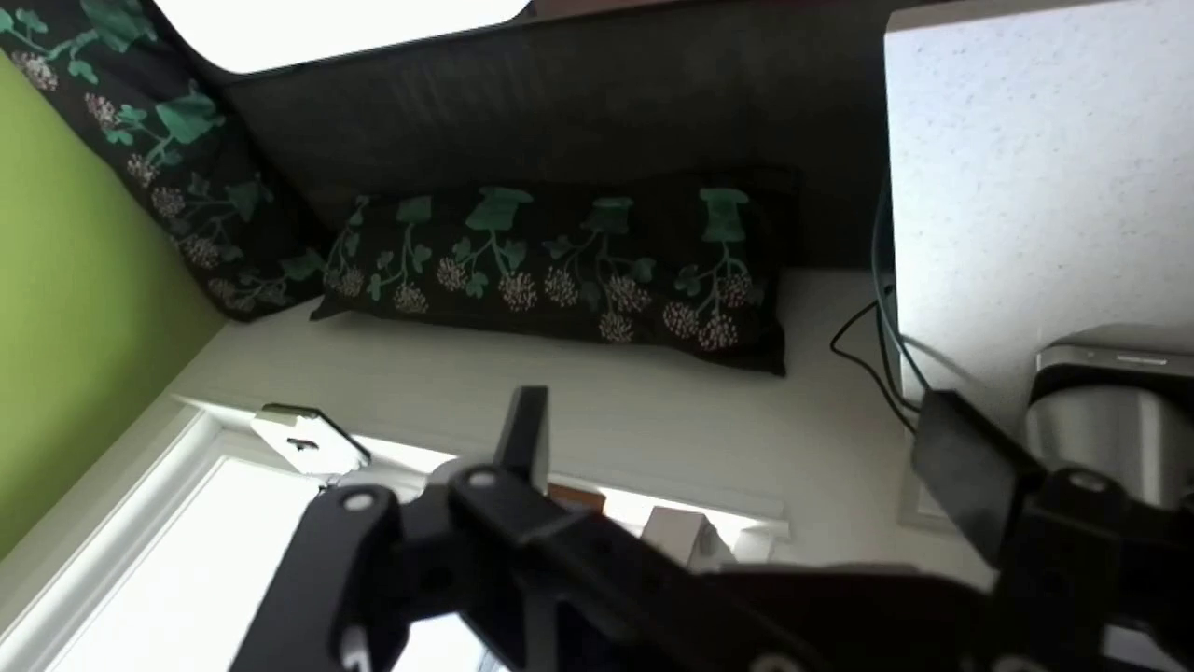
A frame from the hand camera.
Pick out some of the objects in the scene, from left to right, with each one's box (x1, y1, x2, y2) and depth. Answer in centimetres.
1. black floral pillow: [0, 0, 331, 319], 131.8 cm
2. dark sofa: [192, 0, 917, 267], 108.6 cm
3. black floral pillow: [312, 172, 796, 375], 115.0 cm
4. silver metal appliance: [1026, 345, 1194, 510], 66.6 cm

